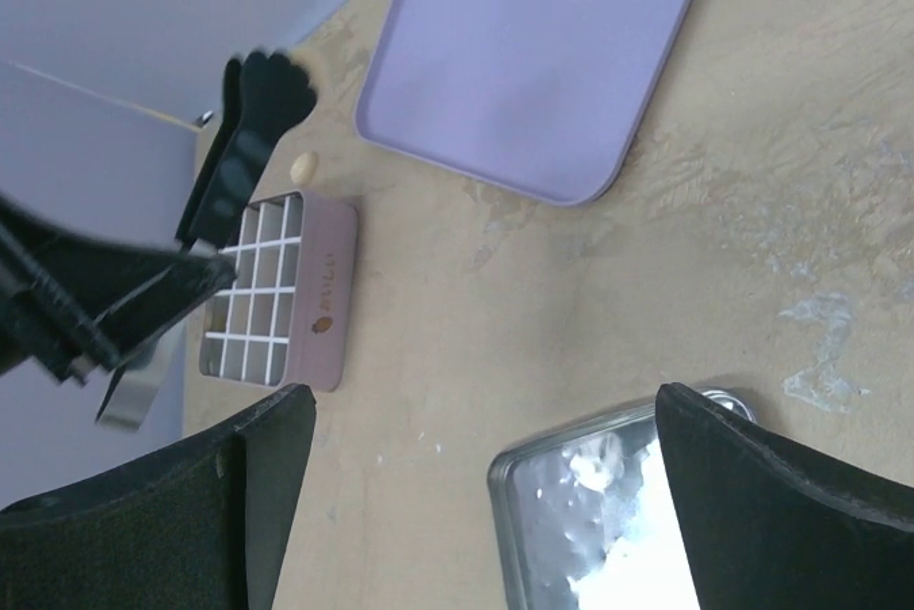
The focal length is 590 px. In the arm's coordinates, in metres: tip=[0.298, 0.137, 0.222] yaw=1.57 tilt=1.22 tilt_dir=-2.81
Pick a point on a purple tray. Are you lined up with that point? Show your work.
Purple tray: pixel (509, 84)
Spot straight below the gripper: (763, 423)
Error right in the picture ≈ -0.154 m
Error up in the picture ≈ 0.259 m
Picture right, in the arm's axes = (cos(yaw), sin(yaw)) = (cos(1.57), sin(1.57)) = (0.001, 1.000)
Picture up, in the arm's axes = (-sin(yaw), cos(yaw)) = (-1.000, 0.001)
Move = error right · picture right + error up · picture up = -0.154 · (0.001, 1.000) + 0.259 · (-1.000, 0.001) = (-0.259, -0.154) m
New position = tip + move = (0.298, 0.137) + (-0.259, -0.154) = (0.039, -0.017) m
Length of the move = √((-0.259)² + (-0.154)²) = 0.301 m
Lined up (within 0.02 m)? 0.301 ≥ 0.02, so no
